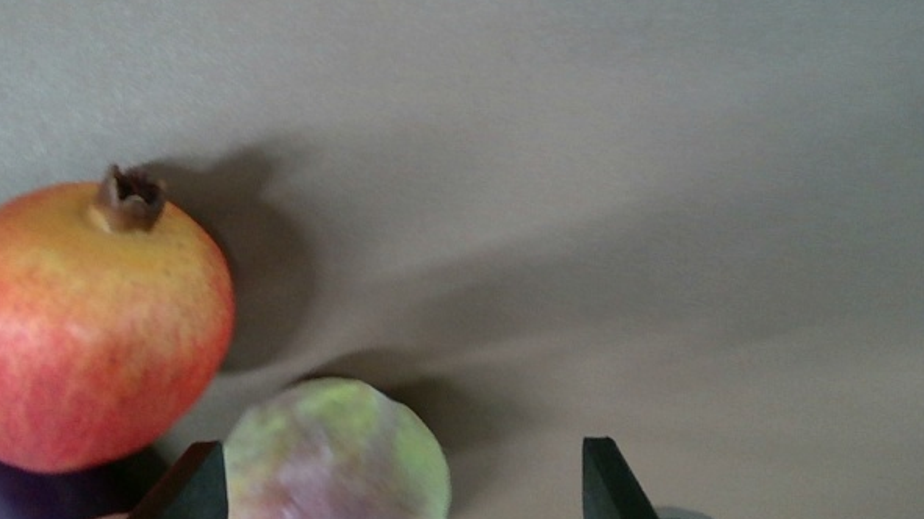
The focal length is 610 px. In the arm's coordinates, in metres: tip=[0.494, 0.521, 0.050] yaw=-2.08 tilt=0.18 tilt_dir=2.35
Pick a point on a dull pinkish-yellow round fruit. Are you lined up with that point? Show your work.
Dull pinkish-yellow round fruit: pixel (88, 294)
Going straight down, the gripper lands at: (419, 359)
Error right in the picture ≈ -0.071 m
Error up in the picture ≈ 0.050 m
Picture right, in the arm's axes = (cos(yaw), sin(yaw)) = (cos(-2.08), sin(-2.08)) = (-0.487, -0.873)
Picture up, in the arm's axes = (-sin(yaw), cos(yaw)) = (0.873, -0.487)
Move = error right · picture right + error up · picture up = -0.071 · (-0.487, -0.873) + 0.050 · (0.873, -0.487) = (0.078, 0.038) m
Target = tip + move = (0.494, 0.521) + (0.078, 0.038) = (0.572, 0.559) m
Length of the move = √(0.078² + 0.038²) = 0.087 m
Lined up (within 0.02 m)? 0.087 ≥ 0.02, so no
